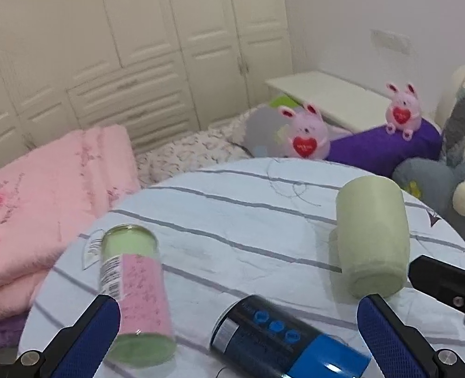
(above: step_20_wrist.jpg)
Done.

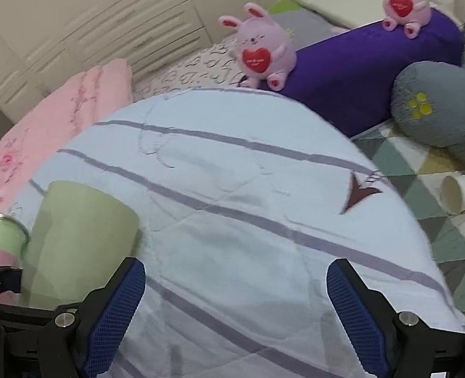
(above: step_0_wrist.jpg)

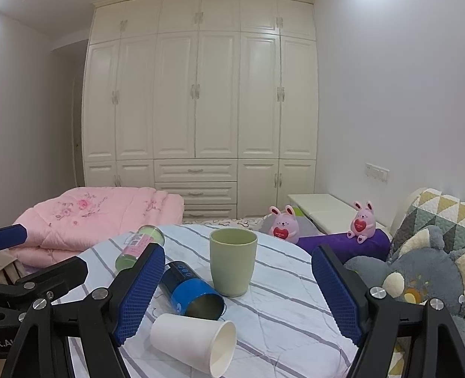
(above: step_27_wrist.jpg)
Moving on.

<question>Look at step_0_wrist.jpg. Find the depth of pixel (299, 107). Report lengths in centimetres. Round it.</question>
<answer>The picture puts pixel (299, 107) at a depth of 24 centimetres.</answer>
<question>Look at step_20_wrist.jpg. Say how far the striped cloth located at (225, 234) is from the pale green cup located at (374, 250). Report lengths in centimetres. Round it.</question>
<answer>Straight-line distance, the striped cloth located at (225, 234) to the pale green cup located at (374, 250): 18 centimetres.</answer>
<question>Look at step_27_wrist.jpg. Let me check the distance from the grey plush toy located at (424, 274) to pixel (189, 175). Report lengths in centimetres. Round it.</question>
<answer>The distance separating the grey plush toy located at (424, 274) and pixel (189, 175) is roughly 198 centimetres.</answer>
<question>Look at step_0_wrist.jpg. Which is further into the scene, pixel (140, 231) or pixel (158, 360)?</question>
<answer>Ranking pixel (140, 231) and pixel (158, 360) by depth, the farther comes out as pixel (140, 231).</answer>
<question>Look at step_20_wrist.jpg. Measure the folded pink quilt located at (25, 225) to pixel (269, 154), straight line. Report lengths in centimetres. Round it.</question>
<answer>Taking depth into account, the folded pink quilt located at (25, 225) and pixel (269, 154) are 96 centimetres apart.</answer>
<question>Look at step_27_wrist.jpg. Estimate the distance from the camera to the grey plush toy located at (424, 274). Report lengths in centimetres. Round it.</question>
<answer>Measured from the camera, the grey plush toy located at (424, 274) is 48 centimetres away.</answer>
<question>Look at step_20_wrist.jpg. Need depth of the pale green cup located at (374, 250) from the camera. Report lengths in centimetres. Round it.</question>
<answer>The range from the camera to the pale green cup located at (374, 250) is 21 centimetres.</answer>
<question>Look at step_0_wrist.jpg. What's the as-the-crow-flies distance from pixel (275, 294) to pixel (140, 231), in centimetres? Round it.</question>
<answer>The 3D distance between pixel (275, 294) and pixel (140, 231) comes to 12 centimetres.</answer>
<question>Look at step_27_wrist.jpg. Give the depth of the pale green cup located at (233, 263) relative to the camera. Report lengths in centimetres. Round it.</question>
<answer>Looking through the camera, the pale green cup located at (233, 263) is about 34 centimetres away.</answer>
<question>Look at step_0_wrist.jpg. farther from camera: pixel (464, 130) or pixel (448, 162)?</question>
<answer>Between pixel (464, 130) and pixel (448, 162), the greater distance from the camera belongs to pixel (448, 162).</answer>
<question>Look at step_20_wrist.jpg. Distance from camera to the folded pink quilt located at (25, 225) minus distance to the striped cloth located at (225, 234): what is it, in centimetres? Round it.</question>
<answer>With the striped cloth located at (225, 234) set to zero depth, the folded pink quilt located at (25, 225) sits at 39 centimetres.</answer>
